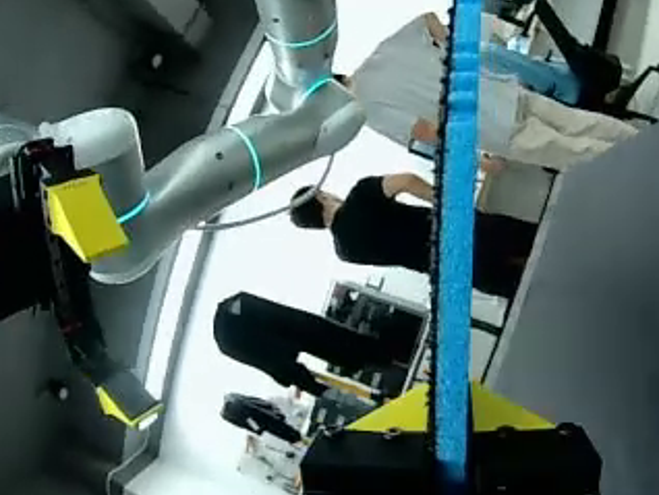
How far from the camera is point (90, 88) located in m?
2.579

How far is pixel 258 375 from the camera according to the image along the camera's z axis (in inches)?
134.42

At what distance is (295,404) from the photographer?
10.702 feet

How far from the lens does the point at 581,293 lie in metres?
0.571

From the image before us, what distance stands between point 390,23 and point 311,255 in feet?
6.376

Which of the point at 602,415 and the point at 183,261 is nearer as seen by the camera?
the point at 602,415

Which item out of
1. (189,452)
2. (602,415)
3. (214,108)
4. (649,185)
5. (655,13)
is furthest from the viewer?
(189,452)

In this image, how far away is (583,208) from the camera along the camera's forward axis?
672mm

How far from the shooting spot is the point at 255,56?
3.002 meters

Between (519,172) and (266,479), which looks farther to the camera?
(266,479)

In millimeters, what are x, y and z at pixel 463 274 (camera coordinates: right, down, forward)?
(19, 4, 59)

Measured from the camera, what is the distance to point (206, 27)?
2907 mm

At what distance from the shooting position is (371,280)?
3.198 meters

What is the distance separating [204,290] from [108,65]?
1877mm

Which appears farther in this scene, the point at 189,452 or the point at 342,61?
the point at 189,452

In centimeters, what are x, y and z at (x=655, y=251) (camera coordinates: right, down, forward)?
(36.4, 1.0, 39.5)

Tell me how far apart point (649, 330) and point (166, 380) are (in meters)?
3.815

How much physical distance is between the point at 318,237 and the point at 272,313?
1.089 metres

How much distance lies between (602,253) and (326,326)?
1.862 m

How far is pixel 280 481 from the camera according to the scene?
133.47 inches

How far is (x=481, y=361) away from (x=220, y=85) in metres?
2.853

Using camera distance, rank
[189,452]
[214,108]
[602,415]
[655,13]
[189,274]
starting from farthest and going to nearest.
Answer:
[189,452]
[189,274]
[214,108]
[655,13]
[602,415]

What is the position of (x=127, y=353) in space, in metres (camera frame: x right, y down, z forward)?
(-1.690, 0.848, 3.236)
